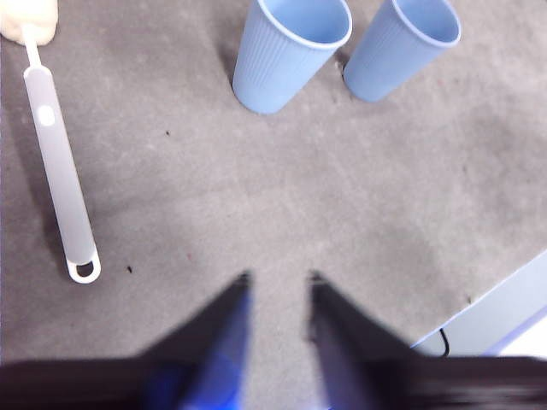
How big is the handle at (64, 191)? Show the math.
True size ≈ 16.6 cm
Endpoints: (33, 65), (88, 283)
Size in pixels = sqrt((88 - 33)^2 + (283 - 65)^2) = 225 px
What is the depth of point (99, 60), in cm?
33.6
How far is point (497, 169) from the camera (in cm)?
49.9
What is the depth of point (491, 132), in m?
0.525
